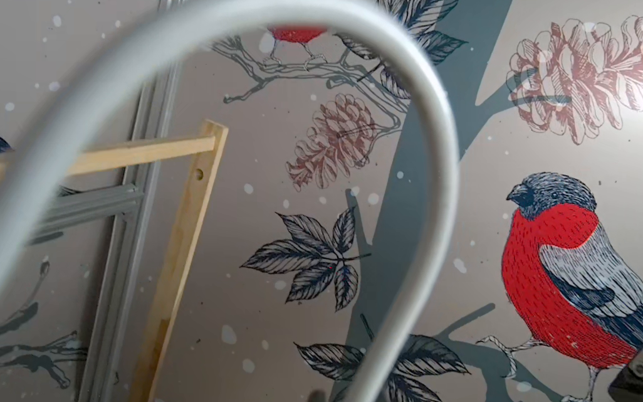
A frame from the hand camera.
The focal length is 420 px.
| the spot at [524, 328] camera range | 0.645 m |
| sensor-to-spot at [516, 5] distance | 0.572 m |
| camera range to the spot at [544, 140] | 0.593 m |
| the spot at [360, 155] z distance from camera | 0.663 m |
